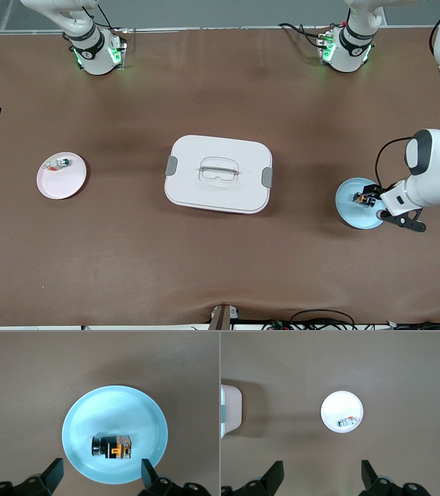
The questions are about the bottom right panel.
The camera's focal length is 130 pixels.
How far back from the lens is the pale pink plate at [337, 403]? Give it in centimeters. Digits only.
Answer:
58.5
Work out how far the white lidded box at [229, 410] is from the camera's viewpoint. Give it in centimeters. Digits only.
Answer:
50.1
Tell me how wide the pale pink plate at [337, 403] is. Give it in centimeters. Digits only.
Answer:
18.7
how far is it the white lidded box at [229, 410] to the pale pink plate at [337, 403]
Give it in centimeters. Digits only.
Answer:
42.5
